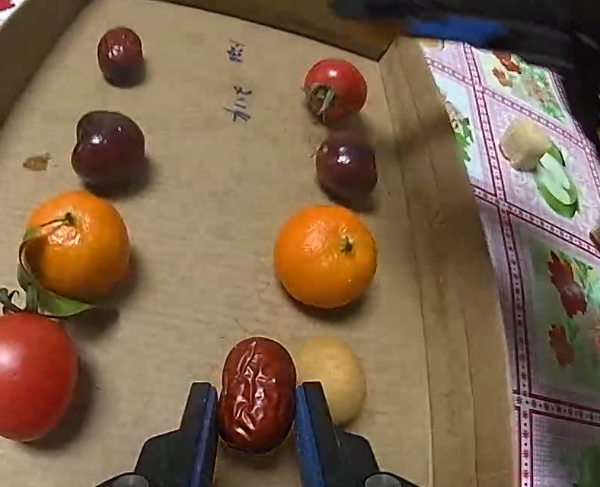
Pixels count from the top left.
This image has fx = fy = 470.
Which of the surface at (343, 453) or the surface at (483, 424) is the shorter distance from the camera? The surface at (343, 453)
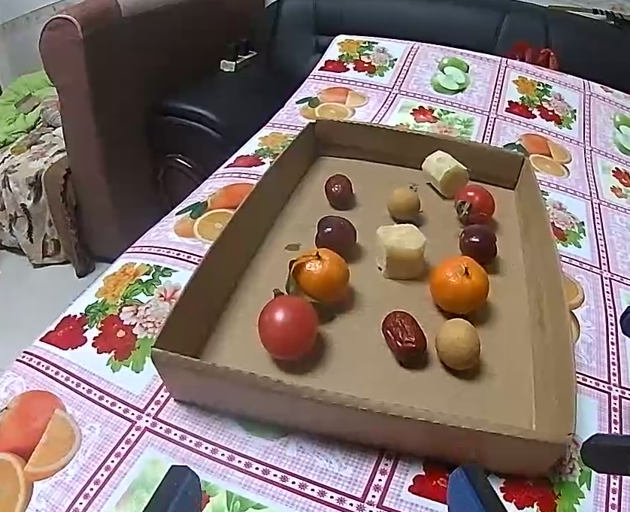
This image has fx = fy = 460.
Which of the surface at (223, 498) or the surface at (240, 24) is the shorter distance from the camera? The surface at (223, 498)
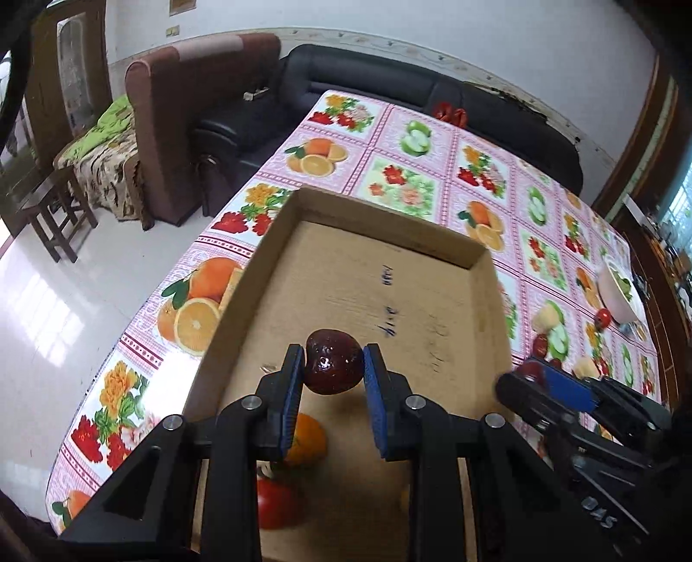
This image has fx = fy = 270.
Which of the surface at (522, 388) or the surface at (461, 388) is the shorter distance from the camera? The surface at (522, 388)
